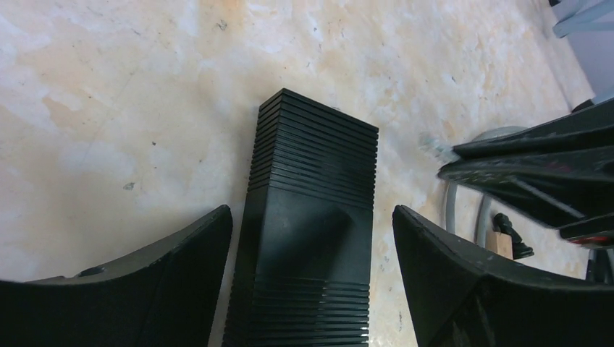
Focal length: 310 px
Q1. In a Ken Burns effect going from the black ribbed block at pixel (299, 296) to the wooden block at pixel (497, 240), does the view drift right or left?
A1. right

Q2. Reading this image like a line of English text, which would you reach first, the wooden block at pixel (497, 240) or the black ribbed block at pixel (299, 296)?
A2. the black ribbed block

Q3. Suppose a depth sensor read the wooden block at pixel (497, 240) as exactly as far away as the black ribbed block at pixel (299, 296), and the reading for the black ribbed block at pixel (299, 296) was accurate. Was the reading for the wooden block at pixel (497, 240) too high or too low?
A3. too low

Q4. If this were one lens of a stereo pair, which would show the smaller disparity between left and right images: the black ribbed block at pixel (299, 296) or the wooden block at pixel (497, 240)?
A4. the wooden block

